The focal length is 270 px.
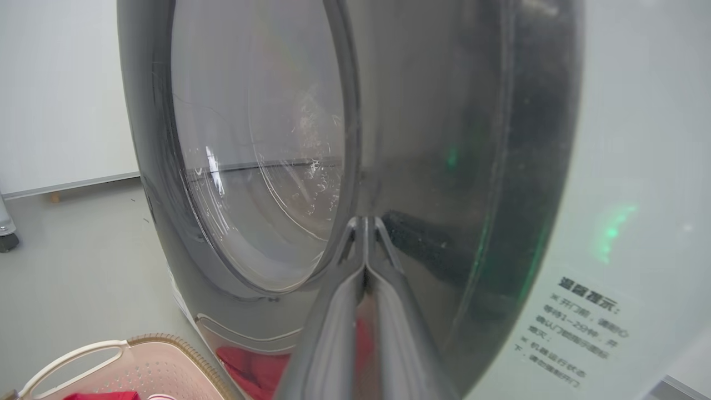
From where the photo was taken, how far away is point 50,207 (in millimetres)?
795

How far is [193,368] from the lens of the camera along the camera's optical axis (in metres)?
0.338

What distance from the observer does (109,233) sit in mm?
747

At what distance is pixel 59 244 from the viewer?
2.191ft

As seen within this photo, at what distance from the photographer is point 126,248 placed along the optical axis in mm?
708

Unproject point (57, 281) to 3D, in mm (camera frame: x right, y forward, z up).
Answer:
(-657, 570, -132)

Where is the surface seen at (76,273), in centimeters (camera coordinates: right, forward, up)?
(-64.1, 60.1, -12.0)

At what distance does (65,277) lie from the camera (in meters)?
0.585

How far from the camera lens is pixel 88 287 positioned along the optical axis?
57.2 cm

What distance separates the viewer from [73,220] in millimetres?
765

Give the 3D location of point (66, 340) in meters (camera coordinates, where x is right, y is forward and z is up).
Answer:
(-0.514, 0.457, -0.213)

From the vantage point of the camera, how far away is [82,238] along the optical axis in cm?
70.4
